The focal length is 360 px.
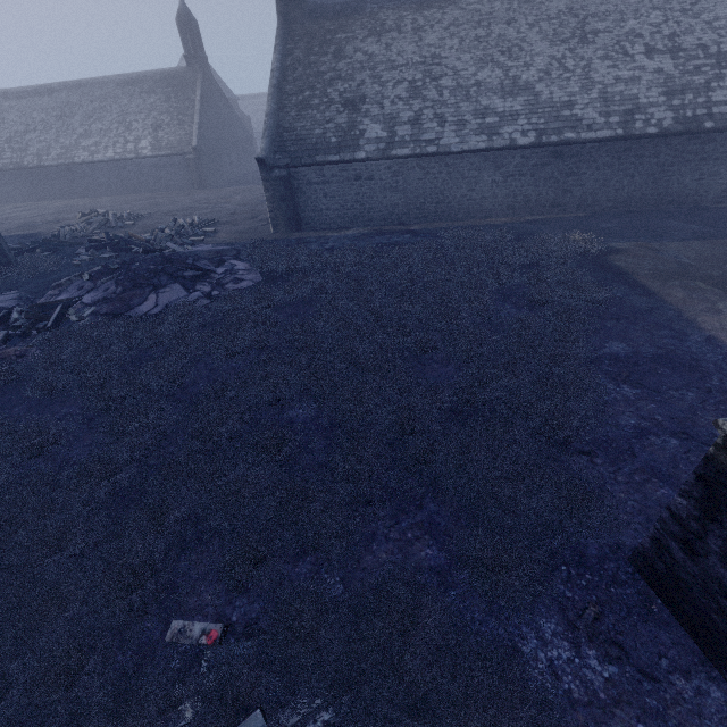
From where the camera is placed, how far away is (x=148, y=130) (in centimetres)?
3178

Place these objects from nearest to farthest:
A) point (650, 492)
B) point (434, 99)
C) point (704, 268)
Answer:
point (650, 492), point (704, 268), point (434, 99)

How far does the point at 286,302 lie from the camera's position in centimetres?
1068

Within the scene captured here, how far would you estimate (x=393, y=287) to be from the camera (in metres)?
10.7

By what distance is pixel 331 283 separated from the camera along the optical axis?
11.0 m

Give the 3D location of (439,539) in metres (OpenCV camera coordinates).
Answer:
(0.96, 2.24, 4.64)

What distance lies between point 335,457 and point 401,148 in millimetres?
14732

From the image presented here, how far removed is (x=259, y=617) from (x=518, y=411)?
4.72 metres

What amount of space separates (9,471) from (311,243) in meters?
12.7

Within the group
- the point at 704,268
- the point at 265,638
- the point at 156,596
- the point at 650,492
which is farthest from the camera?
the point at 704,268

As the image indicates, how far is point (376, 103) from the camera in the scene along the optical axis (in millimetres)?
16125

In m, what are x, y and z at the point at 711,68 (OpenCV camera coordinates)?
(13.92, -11.78, 14.53)

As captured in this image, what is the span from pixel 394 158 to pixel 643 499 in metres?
15.3

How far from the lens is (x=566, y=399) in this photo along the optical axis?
606cm

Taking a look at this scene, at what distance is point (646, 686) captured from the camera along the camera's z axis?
3348 millimetres

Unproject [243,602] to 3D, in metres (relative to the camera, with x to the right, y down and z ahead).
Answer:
(-1.39, 2.77, 4.21)

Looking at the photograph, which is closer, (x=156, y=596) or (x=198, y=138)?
(x=156, y=596)

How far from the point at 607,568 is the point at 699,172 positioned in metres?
18.5

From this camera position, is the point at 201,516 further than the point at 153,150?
No

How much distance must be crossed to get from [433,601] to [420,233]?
14.5 m

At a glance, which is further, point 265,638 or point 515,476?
point 515,476

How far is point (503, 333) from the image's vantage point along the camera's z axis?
854cm

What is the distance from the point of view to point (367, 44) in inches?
662
